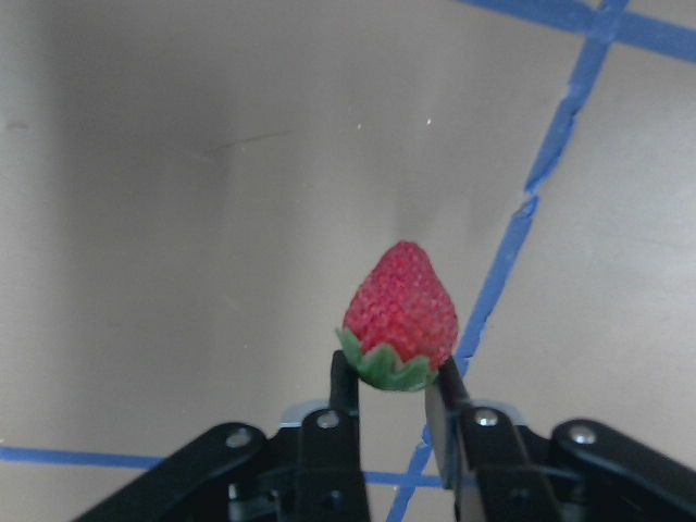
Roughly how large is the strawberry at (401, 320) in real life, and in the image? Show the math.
Actual size: about 3.3 cm
Edges: (358, 288), (448, 356)
Apparent size = sqrt((448 - 358)^2 + (356 - 288)^2) = 113 px
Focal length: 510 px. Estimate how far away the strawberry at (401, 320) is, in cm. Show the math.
Depth = focal length * actual size / apparent size = 510 * 3.3 / 113 = 14.9 cm
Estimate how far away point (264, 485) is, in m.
0.102
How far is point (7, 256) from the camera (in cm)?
19.5
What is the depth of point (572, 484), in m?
0.099
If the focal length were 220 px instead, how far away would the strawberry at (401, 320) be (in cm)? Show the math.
Depth = focal length * actual size / apparent size = 220 * 3.3 / 113 = 6.4 cm
